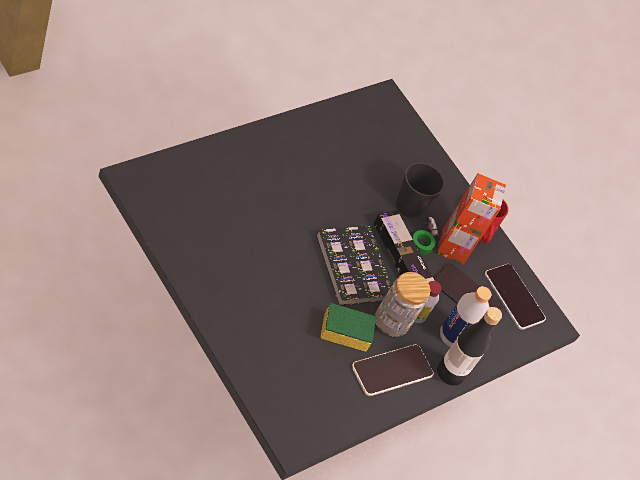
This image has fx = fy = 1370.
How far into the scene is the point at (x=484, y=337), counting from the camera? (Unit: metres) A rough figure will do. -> 2.6 m
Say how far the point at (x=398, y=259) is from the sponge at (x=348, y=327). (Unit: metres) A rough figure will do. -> 0.2 m
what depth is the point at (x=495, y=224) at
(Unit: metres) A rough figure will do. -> 2.9 m
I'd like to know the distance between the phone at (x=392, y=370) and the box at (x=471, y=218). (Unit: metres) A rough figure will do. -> 0.4 m
